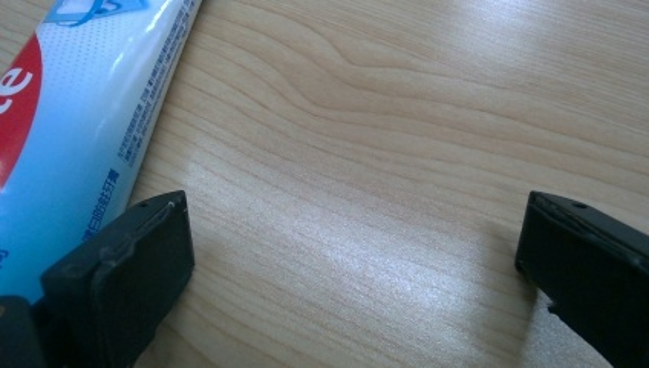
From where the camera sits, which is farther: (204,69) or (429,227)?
(204,69)

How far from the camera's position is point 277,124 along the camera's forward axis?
120 mm

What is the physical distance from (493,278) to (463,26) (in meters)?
0.105

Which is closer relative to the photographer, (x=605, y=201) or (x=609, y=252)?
(x=609, y=252)

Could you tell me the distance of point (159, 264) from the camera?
0.226 feet

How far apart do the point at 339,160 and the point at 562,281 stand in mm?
69

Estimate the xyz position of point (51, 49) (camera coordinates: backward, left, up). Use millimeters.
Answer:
(-95, 79, 39)

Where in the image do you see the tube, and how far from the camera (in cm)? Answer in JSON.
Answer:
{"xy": [69, 131], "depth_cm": 8.4}

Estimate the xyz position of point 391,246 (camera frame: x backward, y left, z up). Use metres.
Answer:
(-0.101, -0.020, -0.019)

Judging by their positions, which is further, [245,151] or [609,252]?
[245,151]

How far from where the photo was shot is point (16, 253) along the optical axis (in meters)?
0.067

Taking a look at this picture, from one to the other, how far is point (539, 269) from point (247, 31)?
135 mm

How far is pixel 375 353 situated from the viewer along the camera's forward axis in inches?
3.47

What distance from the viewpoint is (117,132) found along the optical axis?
0.093 m

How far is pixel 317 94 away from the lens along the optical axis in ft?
0.414

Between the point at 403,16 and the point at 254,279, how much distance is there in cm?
12.5

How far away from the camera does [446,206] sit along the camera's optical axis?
0.348ft

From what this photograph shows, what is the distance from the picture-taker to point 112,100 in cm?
9.5
